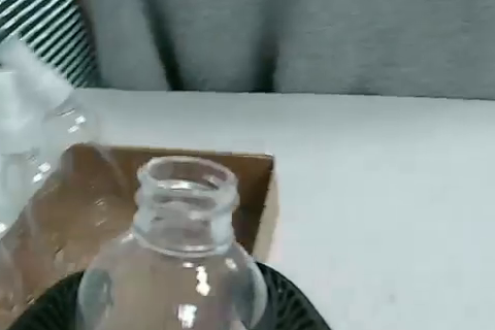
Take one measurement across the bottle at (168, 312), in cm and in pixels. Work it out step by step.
Physical span ≈ 4.5 cm
Endpoints: (78, 312), (262, 312)
Apparent span = 262 - 78 = 184 px
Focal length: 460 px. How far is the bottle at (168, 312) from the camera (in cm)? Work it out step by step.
Distance = focal length × physical span / apparent span = 460 × 4.5 / 184 = 11.2 cm
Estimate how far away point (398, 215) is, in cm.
32.3
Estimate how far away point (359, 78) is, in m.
0.39
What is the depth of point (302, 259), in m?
0.30
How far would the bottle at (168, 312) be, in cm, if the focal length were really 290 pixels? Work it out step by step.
Distance = focal length × physical span / apparent span = 290 × 4.5 / 184 = 7.1 cm
